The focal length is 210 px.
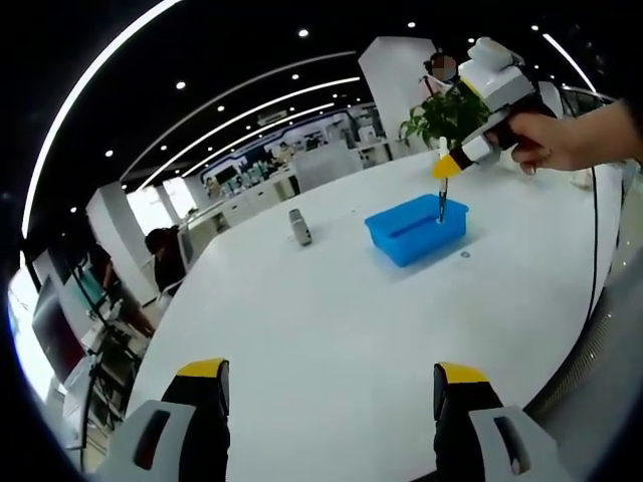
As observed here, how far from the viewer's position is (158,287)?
137.0cm

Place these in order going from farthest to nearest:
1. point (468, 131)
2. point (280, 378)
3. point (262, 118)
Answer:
point (262, 118), point (468, 131), point (280, 378)

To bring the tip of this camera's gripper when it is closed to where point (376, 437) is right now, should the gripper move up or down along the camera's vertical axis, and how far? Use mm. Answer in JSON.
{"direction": "down", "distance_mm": 104}

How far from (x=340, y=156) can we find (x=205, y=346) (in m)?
1.688

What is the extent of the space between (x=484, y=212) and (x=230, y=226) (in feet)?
9.010

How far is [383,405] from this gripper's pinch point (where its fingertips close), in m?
0.109

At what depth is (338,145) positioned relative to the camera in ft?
5.282

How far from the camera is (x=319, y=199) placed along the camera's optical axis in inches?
33.26

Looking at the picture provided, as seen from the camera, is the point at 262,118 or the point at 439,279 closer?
the point at 439,279

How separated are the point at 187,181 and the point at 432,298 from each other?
6412mm

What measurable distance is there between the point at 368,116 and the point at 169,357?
217.46 inches

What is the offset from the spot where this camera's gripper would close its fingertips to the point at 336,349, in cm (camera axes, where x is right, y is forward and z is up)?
(-0.1, 13.2, -5.2)

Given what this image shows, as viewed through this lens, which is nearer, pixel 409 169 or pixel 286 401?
pixel 286 401

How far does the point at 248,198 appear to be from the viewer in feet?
7.964

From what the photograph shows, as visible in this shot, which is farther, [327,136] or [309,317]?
[327,136]

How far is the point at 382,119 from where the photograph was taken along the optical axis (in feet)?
9.826

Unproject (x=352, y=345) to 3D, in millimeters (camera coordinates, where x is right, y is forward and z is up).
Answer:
(22, 244, -104)

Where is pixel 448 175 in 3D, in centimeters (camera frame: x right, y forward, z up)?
(13.8, 21.4, 10.3)

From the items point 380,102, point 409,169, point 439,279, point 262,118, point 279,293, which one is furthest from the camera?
point 262,118

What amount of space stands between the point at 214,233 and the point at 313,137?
3231 millimetres

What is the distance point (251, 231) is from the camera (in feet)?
2.706

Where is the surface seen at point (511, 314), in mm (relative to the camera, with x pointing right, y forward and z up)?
(213, 182, -65)

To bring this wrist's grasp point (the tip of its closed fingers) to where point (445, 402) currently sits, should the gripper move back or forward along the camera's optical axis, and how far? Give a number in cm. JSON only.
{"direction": "back", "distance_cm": 5.4}

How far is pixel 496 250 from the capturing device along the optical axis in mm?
273

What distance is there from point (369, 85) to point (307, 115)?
2.274 m

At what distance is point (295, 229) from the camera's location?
495mm

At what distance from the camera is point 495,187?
1.461ft
